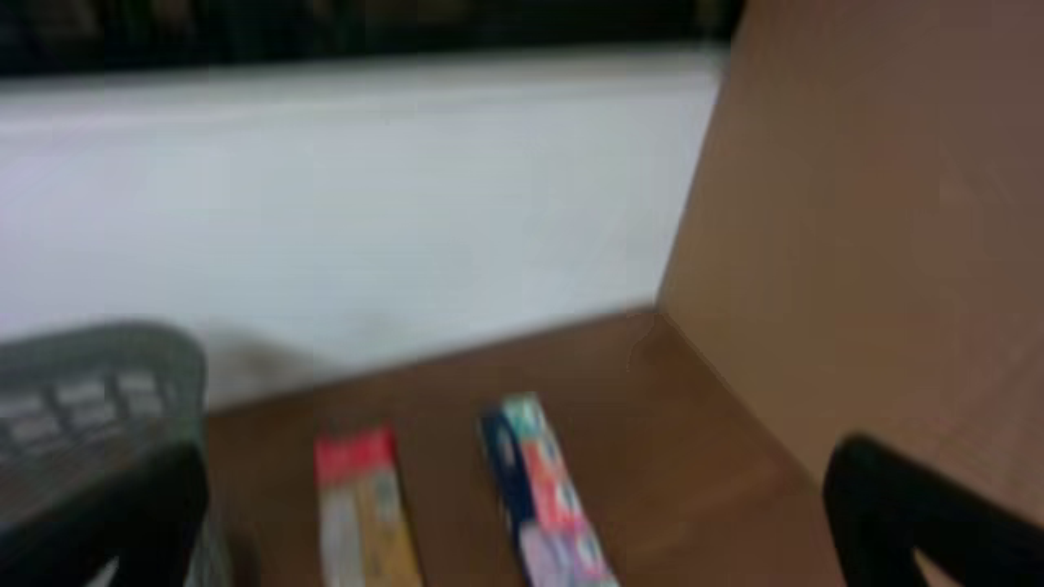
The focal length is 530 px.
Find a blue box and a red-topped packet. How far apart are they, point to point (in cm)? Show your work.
Blue box: pixel (539, 489), depth ≈ 53.8 cm
Red-topped packet: pixel (362, 507), depth ≈ 53.4 cm
Gap across the image ≈ 17.9 cm
Depth gap = 53.8 − 53.4 = 0.4 cm
Distance = √(gap across the image² + depth gap²) = √(17.9² + 0.4²) = 17.9 cm
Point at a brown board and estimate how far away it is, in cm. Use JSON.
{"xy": [880, 229], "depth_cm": 50.2}
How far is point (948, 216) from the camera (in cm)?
44.7
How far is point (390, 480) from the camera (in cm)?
55.9
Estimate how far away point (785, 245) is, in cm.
60.6
